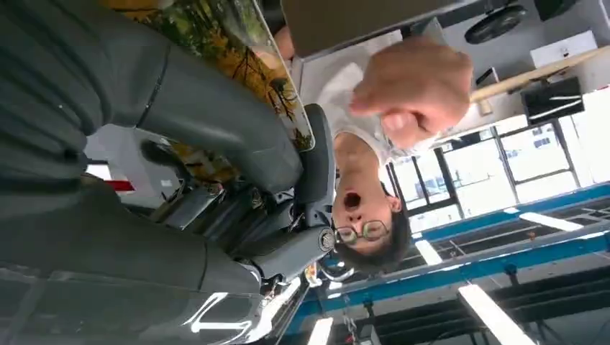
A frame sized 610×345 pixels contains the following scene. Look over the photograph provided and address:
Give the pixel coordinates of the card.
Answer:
(238, 65)

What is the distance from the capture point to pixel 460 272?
4092 mm

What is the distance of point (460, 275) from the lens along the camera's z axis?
4.10 metres

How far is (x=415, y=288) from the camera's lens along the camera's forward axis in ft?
13.55

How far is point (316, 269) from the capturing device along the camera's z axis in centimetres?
207.7

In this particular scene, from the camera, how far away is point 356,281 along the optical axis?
4.32m

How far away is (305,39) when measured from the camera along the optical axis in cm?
22.4

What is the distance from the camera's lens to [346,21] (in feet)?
0.72

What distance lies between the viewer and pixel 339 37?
0.718 feet
